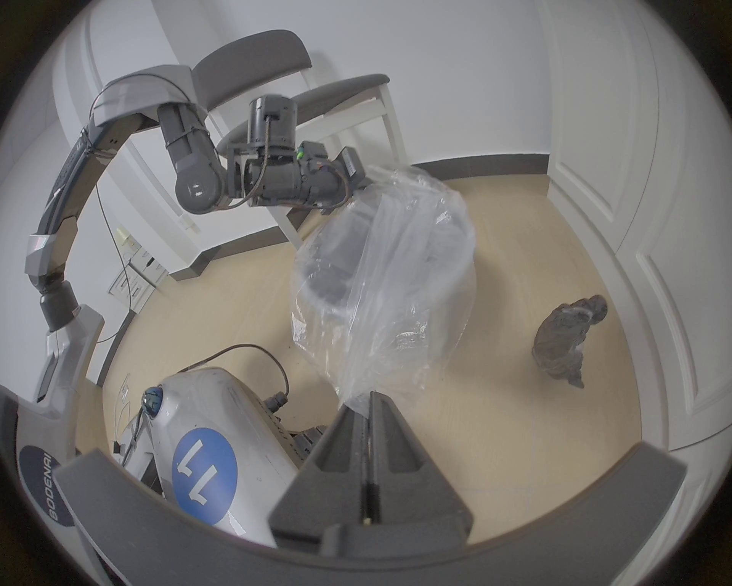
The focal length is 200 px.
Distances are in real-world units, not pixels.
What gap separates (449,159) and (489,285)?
61.4 cm

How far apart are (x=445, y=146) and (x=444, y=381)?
840 mm

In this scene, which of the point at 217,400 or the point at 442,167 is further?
the point at 442,167

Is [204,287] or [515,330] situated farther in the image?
[204,287]

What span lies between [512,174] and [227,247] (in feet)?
4.942

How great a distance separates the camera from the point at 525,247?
43.5 cm

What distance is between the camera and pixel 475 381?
30.7cm

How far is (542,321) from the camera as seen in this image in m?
0.318

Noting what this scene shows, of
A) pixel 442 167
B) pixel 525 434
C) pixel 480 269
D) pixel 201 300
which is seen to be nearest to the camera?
pixel 525 434

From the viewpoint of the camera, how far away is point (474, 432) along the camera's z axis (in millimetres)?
259

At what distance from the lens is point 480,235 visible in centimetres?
51.0

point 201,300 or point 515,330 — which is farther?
point 201,300

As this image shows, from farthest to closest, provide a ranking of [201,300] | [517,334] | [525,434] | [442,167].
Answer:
[201,300] → [442,167] → [517,334] → [525,434]

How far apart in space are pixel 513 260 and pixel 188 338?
1.243 meters

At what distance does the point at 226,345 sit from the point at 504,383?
77.9 centimetres

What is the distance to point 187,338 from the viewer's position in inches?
27.82

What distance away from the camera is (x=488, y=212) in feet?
1.829

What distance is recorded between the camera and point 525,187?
581 mm

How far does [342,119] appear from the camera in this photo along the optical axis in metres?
0.319

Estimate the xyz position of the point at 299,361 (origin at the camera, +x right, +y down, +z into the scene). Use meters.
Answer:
(-0.161, 0.163, 0.454)

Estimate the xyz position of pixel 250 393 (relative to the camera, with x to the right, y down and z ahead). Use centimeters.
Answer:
(-14.9, 12.9, 21.6)

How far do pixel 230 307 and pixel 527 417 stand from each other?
3.136ft

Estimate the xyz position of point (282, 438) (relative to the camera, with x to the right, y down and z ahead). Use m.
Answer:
(-0.089, 0.153, 0.172)
